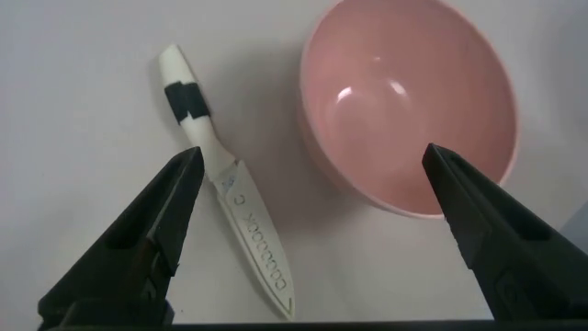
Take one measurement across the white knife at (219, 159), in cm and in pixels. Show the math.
Actual size ~ 20.4 cm
Opposite edges: (164, 50), (293, 305)
Size in the image = sqrt((293 - 164)**2 + (305 - 50)**2) = 286 px
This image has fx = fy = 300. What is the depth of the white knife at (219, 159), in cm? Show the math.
Depth = focal length * actual size / size in the image = 300 * 20.4 / 286 = 21.4 cm
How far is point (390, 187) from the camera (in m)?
0.224
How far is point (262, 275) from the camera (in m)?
0.207
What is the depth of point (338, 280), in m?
0.227
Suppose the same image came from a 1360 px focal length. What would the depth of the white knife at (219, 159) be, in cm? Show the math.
Depth = focal length * actual size / size in the image = 1360 * 20.4 / 286 = 97.0 cm
